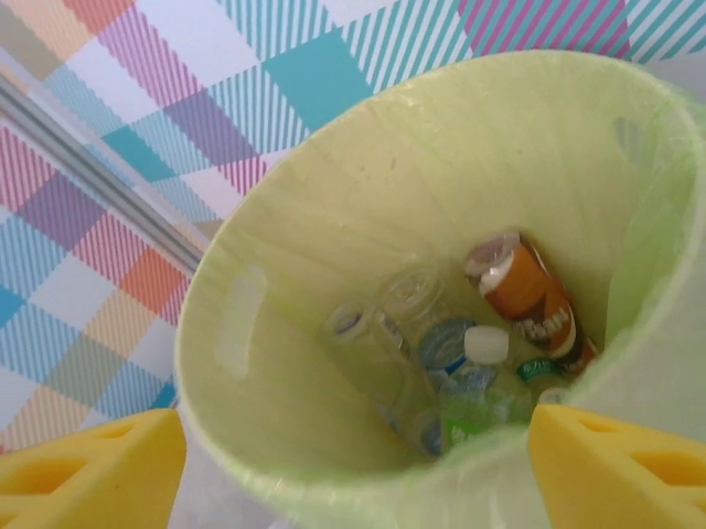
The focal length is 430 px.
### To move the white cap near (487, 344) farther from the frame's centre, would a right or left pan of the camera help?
Left.

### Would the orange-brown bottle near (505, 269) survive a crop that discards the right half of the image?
No.

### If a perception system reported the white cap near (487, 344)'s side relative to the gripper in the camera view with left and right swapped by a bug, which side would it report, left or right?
Left.

